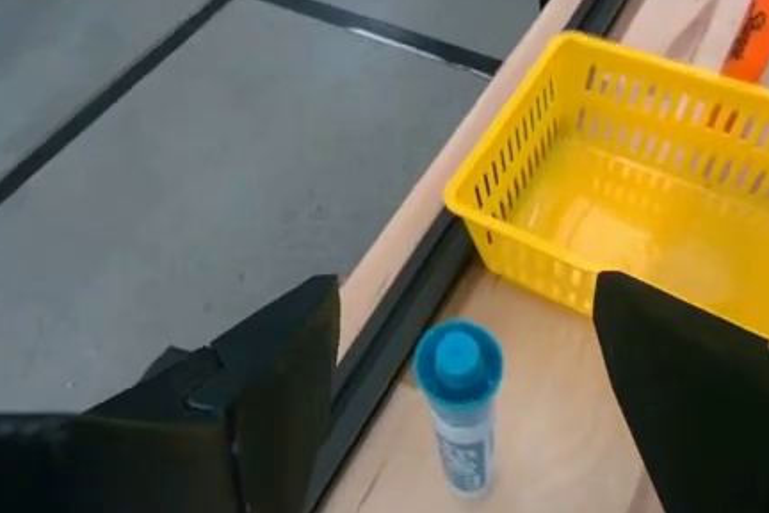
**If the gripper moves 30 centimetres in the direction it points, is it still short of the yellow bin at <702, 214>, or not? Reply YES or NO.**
NO.

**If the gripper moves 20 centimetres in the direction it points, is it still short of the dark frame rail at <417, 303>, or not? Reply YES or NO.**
NO.

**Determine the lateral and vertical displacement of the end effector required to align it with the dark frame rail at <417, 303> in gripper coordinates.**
Move 12 millimetres to the left and 64 millimetres down.

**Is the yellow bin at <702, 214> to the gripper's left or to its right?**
My answer: right.

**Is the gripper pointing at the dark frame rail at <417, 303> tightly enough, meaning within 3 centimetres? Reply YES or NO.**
NO.

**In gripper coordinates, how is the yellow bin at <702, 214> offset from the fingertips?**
The TCP reaches the yellow bin at <702, 214> after a tool-frame translation of 118 millimetres to the right, 40 millimetres down and 148 millimetres forward.

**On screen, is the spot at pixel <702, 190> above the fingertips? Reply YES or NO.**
YES.

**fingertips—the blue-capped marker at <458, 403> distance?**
Estimated at 23 millimetres.

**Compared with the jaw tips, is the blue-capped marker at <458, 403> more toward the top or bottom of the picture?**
The blue-capped marker at <458, 403> is nearer the bottom of the picture than the jaw tips.

